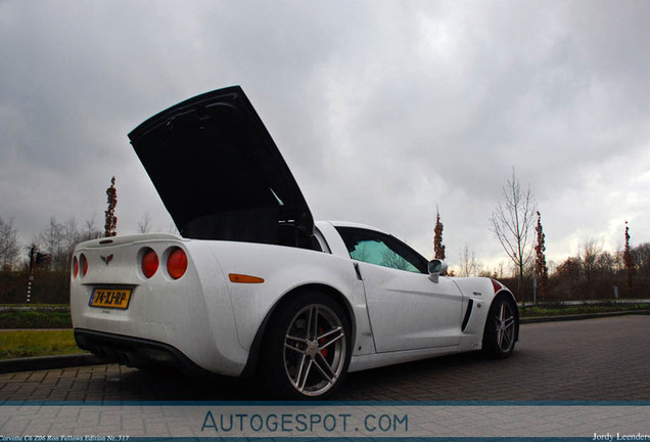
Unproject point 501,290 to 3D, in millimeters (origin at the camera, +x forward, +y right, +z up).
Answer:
(5434, 2030, -795)

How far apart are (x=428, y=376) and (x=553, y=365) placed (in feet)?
5.36

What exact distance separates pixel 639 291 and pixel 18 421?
4616 centimetres

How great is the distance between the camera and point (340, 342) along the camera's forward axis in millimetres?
3475

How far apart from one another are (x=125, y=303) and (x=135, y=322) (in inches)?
7.9

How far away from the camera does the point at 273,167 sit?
362 cm

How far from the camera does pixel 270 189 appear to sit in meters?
3.81

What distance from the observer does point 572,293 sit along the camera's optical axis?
36594mm

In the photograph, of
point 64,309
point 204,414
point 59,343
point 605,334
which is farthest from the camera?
point 64,309

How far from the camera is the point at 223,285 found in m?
2.88

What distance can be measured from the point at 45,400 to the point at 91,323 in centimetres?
63

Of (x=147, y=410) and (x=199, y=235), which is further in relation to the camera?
(x=199, y=235)

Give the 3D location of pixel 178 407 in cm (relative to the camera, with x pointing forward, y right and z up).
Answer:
(319, -99, -126)

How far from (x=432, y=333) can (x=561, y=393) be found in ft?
3.75

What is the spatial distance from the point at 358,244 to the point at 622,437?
7.58ft

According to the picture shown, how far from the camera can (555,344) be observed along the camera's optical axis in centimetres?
730

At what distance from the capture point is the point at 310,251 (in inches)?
138

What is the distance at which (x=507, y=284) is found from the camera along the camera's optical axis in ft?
102

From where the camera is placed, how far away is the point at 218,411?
3.09 meters

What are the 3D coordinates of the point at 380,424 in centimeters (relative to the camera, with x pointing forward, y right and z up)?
(292, 34, -126)

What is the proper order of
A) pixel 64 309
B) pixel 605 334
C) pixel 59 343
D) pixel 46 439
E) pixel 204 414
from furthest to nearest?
pixel 64 309 → pixel 605 334 → pixel 59 343 → pixel 204 414 → pixel 46 439

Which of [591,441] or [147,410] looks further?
[147,410]

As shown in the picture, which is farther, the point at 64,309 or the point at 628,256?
the point at 628,256
